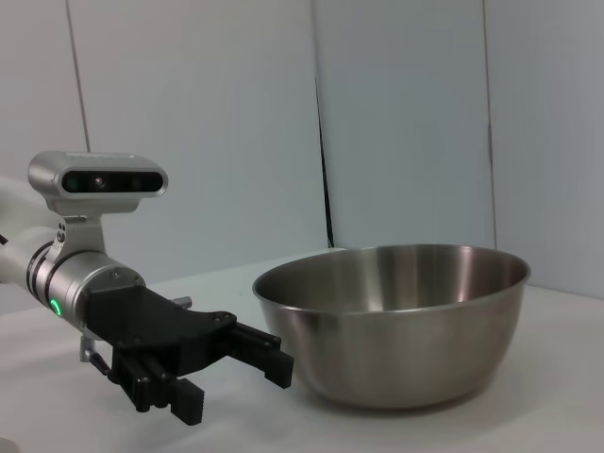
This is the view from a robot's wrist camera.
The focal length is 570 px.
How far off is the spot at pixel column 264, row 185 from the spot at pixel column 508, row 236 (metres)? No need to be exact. 0.46 metres
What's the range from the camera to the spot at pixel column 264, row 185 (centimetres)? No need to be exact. 103 centimetres
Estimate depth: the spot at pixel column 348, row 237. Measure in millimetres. 1062 millimetres
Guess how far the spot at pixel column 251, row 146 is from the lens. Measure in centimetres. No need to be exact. 101 centimetres
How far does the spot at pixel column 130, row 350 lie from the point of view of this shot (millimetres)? 353 millimetres
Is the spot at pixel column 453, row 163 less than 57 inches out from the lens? Yes
